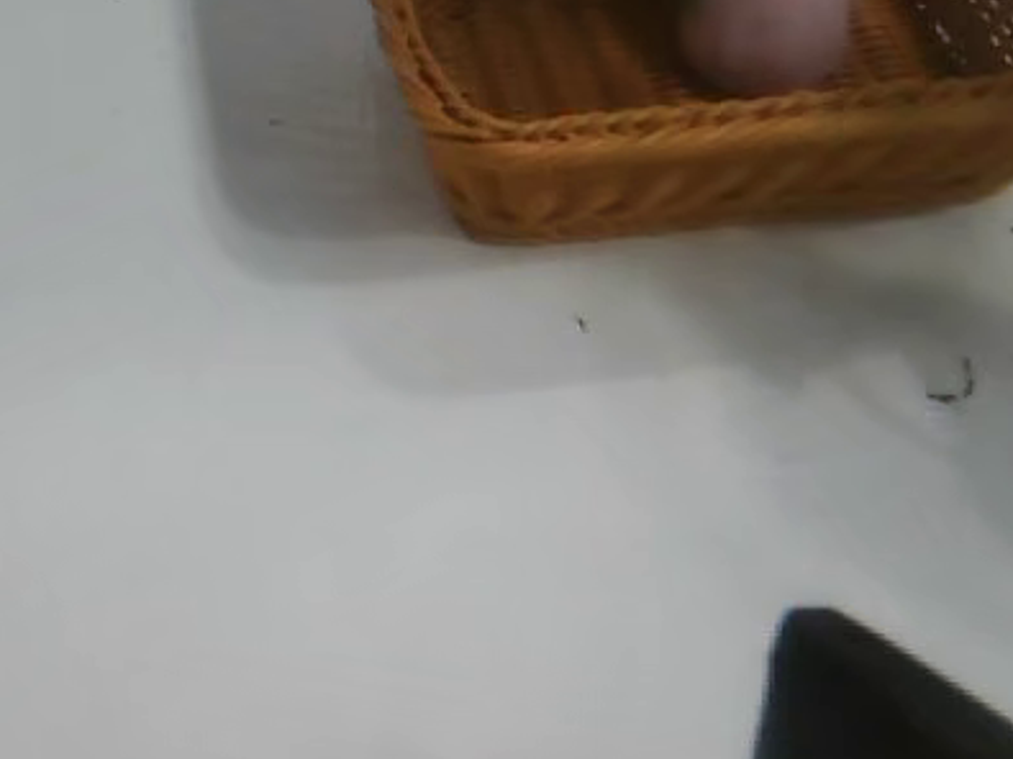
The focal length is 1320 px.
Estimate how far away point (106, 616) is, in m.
0.358
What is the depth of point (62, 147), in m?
0.463
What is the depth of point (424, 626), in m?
0.358
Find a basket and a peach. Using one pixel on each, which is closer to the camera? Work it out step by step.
Basket: at (619, 180), depth ≈ 39.7 cm
Peach: at (770, 14), depth ≈ 44.7 cm
Depths: 39.7 < 44.7
Closer to the camera: basket
